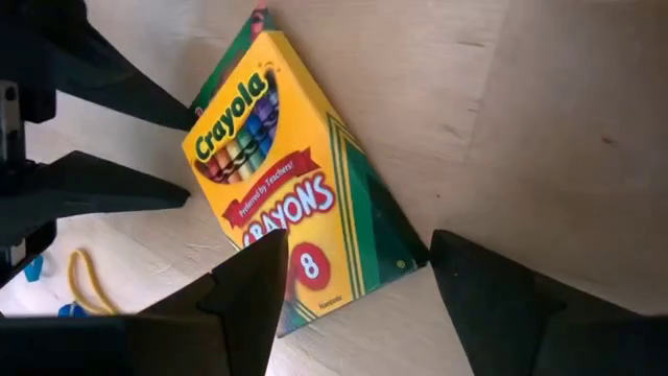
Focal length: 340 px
Input: Find the distance between pixel (626,39) and the camera. Report lengths in m.
Output: 0.079
Input: Find the distance between pixel (511,281) and the camera. Report lengths in m.
Output: 0.070
Input: Find the distance between pixel (343,163) and the camera. Report lengths in m.
Output: 0.111
Input: Find the distance between pixel (529,264) and the camera. Report lengths in m.
Output: 0.094
Input: Find the distance between pixel (601,225) and the camera. Report lengths in m.
Output: 0.085
Input: Find the distance between pixel (325,256) and the camera. Report lengths in m.
Output: 0.118
Input: I want to know how far pixel (321,353) is from the camera. Report lengths in m.
Output: 0.134
